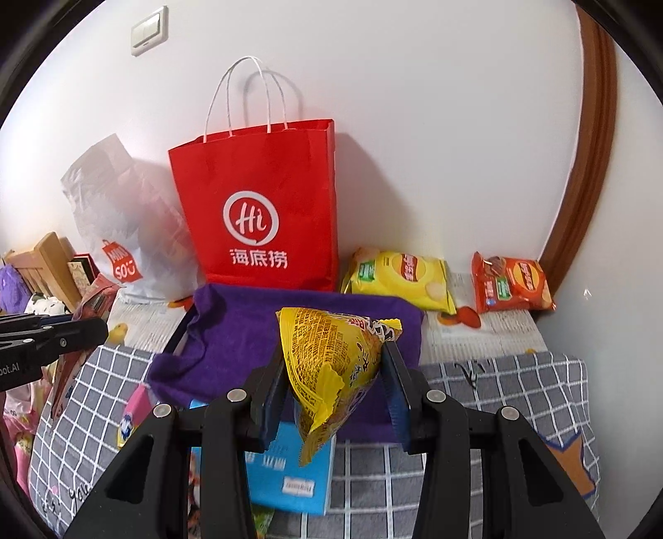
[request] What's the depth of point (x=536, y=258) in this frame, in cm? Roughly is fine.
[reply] 44 cm
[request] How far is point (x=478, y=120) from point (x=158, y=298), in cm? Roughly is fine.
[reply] 64 cm
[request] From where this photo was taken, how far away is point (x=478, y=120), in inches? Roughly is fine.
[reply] 12 in
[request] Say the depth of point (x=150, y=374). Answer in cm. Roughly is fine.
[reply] 25 cm
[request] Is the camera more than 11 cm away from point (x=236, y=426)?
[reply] no
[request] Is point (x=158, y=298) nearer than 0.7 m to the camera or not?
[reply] yes
